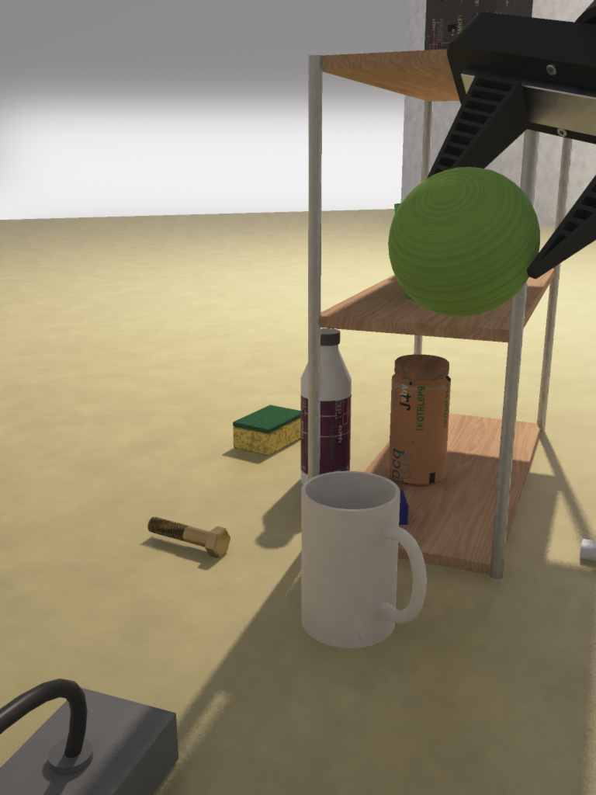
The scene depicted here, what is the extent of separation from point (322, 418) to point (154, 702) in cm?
38.9

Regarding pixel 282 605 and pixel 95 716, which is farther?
pixel 282 605

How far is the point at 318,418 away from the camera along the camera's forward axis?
720 millimetres

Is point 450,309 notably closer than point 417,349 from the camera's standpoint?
Yes

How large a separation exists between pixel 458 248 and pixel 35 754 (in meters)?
0.36

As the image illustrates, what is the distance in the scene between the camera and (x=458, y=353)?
149.2 centimetres

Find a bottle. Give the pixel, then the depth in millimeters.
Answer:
(330, 409), 853 millimeters

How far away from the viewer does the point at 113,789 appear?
0.42 m

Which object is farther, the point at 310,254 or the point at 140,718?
the point at 310,254

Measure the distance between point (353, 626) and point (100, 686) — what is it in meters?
0.19

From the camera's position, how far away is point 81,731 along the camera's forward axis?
1.400 feet

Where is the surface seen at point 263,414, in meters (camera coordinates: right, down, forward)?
(-0.045, 0.023, 1.025)

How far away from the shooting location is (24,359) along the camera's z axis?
1.45m

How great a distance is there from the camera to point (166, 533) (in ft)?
2.48

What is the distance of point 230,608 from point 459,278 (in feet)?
1.42

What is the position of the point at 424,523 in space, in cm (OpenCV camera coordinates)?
(12.6, 12.5, 77.7)

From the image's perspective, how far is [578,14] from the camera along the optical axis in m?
3.83

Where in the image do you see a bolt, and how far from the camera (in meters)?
(192, 536), 0.740 meters

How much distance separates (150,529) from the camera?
2.509 feet
